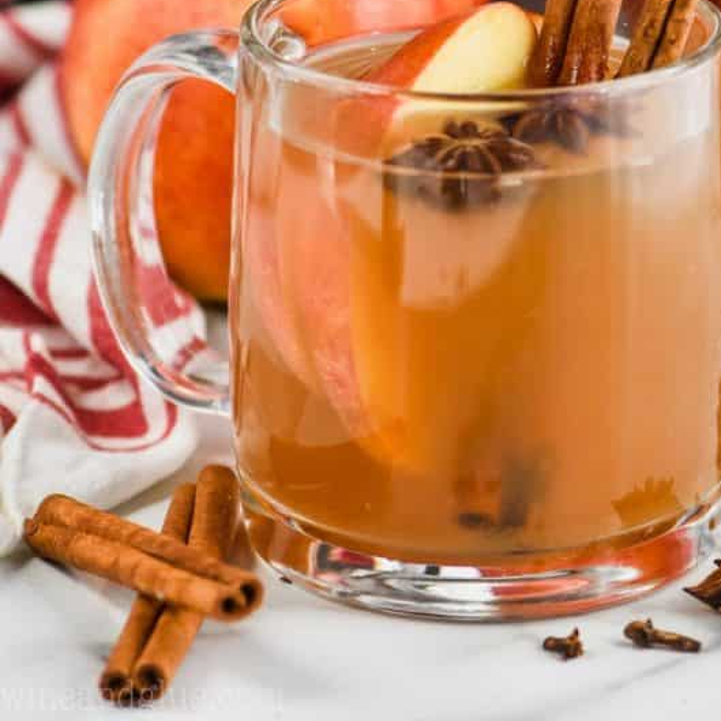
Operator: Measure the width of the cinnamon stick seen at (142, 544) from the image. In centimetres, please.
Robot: 1.0 centimetres
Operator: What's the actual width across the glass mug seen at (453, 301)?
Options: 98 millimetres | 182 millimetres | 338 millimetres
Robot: 98 millimetres
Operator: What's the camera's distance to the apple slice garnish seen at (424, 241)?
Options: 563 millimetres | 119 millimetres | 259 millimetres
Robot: 563 millimetres
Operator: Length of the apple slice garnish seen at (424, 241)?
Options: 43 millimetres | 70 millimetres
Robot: 70 millimetres
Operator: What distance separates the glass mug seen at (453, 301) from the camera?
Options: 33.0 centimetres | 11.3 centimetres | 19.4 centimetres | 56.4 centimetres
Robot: 56.4 centimetres
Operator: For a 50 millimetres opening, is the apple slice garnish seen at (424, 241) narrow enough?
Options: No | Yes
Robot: Yes
